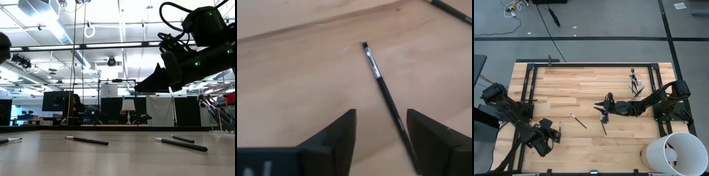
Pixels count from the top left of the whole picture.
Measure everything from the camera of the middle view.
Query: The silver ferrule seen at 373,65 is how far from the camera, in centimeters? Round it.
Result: ~16 cm.
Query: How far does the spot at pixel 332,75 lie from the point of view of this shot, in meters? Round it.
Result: ~0.15 m.
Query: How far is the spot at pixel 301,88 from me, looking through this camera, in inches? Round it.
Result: ~6 in.
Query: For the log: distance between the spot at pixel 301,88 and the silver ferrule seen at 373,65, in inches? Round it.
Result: ~3 in.
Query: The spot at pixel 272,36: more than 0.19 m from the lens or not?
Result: No.
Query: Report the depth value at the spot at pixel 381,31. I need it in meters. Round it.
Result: ~0.16 m.
